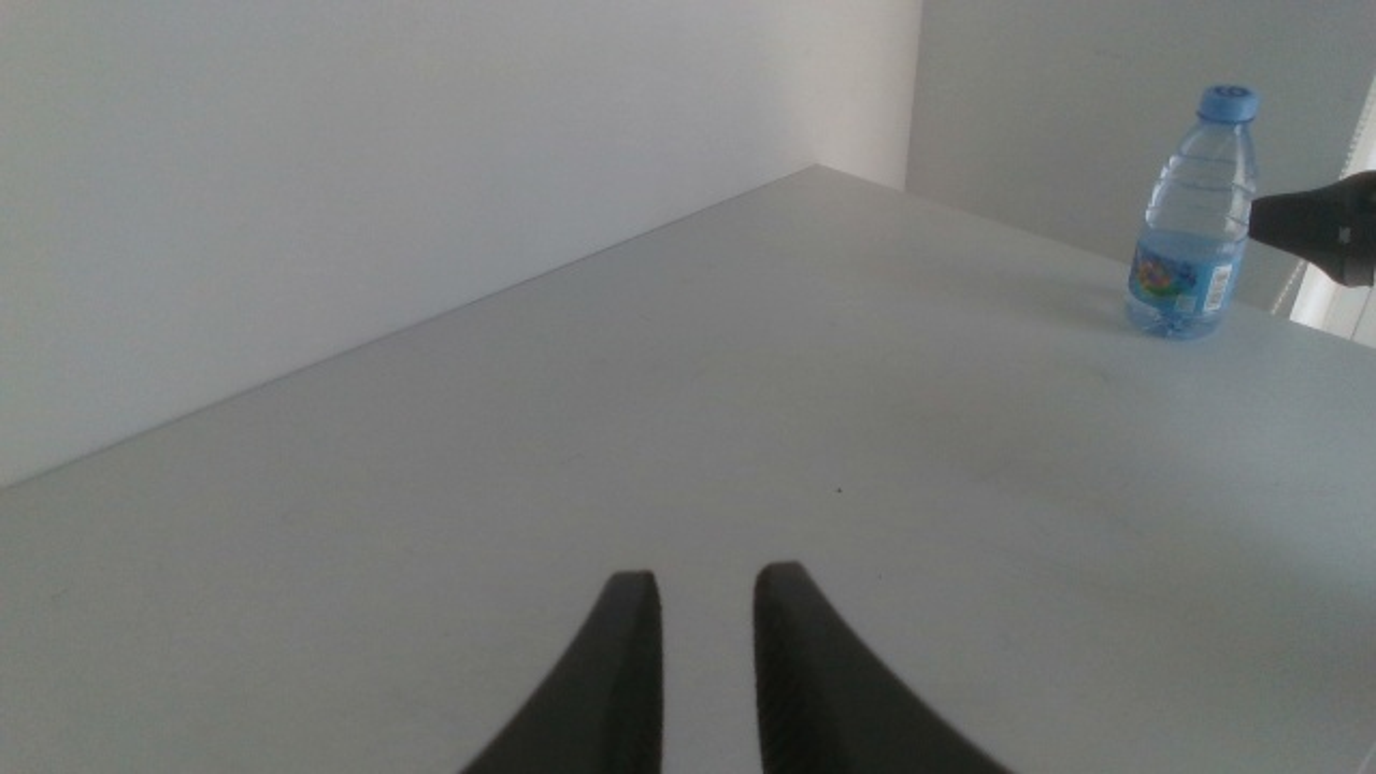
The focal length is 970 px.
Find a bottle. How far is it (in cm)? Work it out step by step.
Location: (1192, 239)
Opposite edges: (1168, 335), (1230, 87)
Apparent size = √((1230 - 1168)² + (335 - 87)²) = 256 px
Actual size ≈ 16.3 cm
Depth = focal length × actual size / apparent size = 970 × 16.3 / 256 = 61.8 cm
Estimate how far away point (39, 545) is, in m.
0.545
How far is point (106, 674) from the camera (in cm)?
46.5
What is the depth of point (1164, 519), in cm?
52.3
